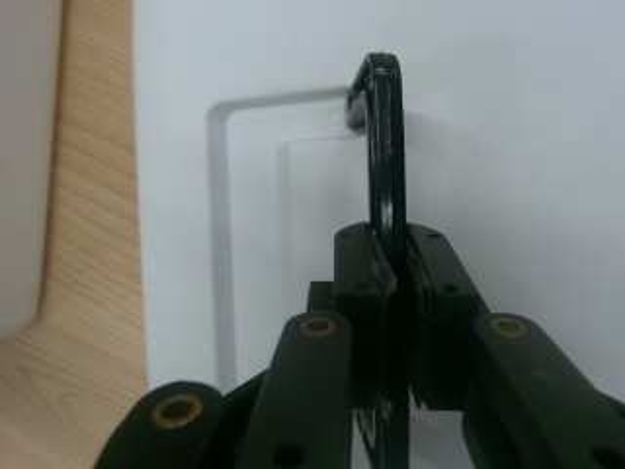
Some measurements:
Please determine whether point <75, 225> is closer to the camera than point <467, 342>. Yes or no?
No
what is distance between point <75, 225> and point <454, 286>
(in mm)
199 millimeters
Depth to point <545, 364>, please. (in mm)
61 millimeters
